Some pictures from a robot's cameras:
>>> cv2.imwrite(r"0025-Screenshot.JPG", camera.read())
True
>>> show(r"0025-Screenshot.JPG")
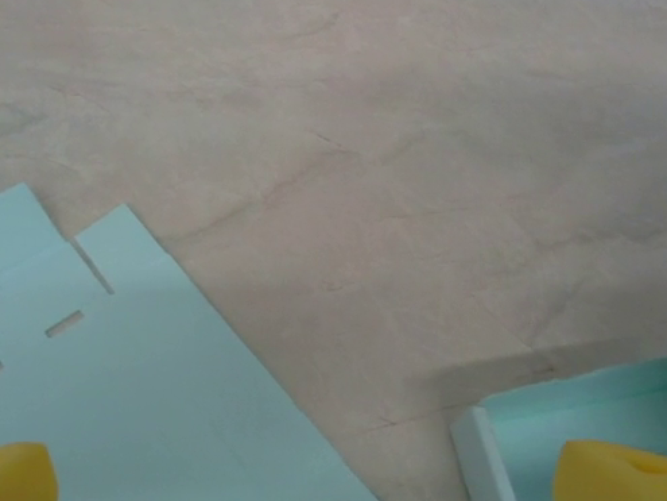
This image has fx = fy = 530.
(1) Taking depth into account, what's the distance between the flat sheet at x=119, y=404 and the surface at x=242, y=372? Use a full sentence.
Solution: In the real scene, the flat sheet at x=119, y=404 and the surface at x=242, y=372 are separated by 63 millimeters, point to point.
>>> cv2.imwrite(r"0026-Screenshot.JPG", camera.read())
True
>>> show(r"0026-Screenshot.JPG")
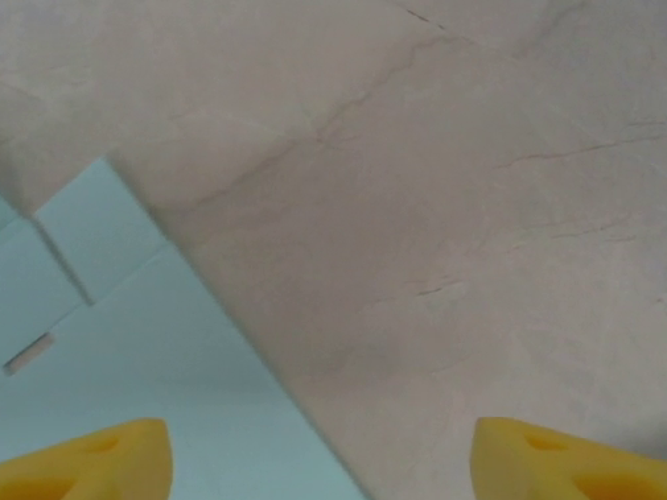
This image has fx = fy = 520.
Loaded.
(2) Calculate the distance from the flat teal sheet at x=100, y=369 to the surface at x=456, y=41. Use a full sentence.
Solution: Measured in 3D, the distance from the flat teal sheet at x=100, y=369 to the surface at x=456, y=41 is 187 millimeters.
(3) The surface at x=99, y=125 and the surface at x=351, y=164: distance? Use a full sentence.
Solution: Taking depth into account, the surface at x=99, y=125 and the surface at x=351, y=164 are 104 millimeters apart.
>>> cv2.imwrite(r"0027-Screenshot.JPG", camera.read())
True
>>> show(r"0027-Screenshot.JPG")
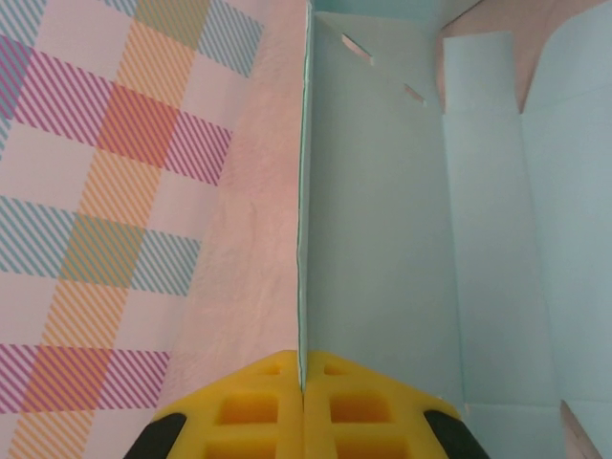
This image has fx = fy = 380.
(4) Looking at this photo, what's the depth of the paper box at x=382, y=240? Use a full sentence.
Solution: The depth at the paper box at x=382, y=240 is 155 millimeters.
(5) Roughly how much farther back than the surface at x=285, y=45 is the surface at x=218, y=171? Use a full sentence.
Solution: Behind the surface at x=285, y=45, at a greater camera distance, sits the surface at x=218, y=171, by 88 millimeters.
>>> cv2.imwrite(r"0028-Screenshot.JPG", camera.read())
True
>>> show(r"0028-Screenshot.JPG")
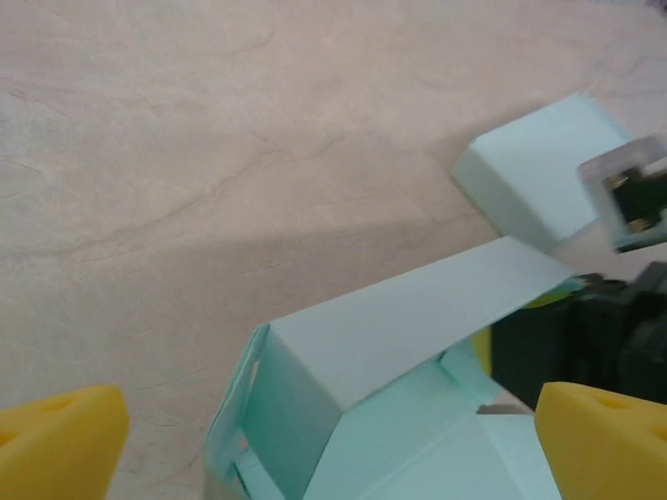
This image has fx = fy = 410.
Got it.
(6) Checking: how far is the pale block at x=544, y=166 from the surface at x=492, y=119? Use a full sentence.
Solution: The surface at x=492, y=119 lies at a distance from the pale block at x=544, y=166 of about 102 millimeters.
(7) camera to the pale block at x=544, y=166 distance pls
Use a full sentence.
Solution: From the viewpoint of this photo, the pale block at x=544, y=166 is 323 millimeters away.
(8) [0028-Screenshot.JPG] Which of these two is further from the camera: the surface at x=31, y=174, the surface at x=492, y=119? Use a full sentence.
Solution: Given the surface at x=31, y=174 and the surface at x=492, y=119, the farther one from the lens is the surface at x=492, y=119.
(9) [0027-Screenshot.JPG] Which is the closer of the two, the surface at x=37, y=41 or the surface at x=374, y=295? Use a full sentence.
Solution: Looking at the surface at x=37, y=41 and the surface at x=374, y=295, what sits nearer the lens is the surface at x=374, y=295.
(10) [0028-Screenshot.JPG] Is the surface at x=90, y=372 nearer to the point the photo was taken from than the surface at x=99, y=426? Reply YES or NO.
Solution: NO
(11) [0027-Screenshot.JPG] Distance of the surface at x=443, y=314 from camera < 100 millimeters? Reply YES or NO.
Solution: NO
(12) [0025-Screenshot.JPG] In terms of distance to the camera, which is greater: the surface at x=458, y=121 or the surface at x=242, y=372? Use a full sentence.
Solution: Between the surface at x=458, y=121 and the surface at x=242, y=372, the object deeper in the scene is the surface at x=458, y=121.
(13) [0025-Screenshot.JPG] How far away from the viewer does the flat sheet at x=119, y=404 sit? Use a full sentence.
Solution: The distance from the camera to the flat sheet at x=119, y=404 comes out to 252 millimeters.
